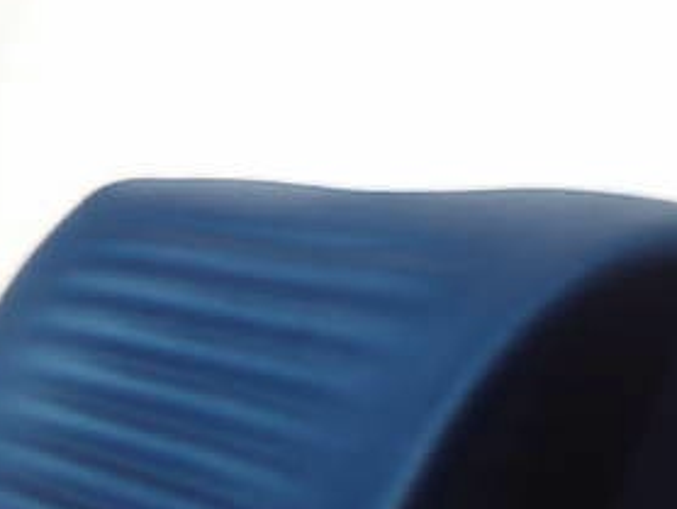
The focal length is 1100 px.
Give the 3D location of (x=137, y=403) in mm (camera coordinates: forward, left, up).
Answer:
(115, 21, -15)

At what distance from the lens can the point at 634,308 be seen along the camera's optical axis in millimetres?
129

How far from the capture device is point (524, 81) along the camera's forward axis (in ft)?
0.729

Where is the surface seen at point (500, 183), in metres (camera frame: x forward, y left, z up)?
(0.224, -0.033, 0.014)

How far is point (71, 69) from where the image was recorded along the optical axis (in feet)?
1.265

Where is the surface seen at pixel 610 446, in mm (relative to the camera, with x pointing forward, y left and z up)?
(134, -34, -24)

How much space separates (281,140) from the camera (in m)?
0.285

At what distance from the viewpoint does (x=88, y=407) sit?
0.117 m

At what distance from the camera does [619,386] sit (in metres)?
0.132

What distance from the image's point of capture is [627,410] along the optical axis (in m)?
0.133

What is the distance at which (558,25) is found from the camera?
217 mm

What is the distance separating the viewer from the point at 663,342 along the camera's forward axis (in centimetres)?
13.1
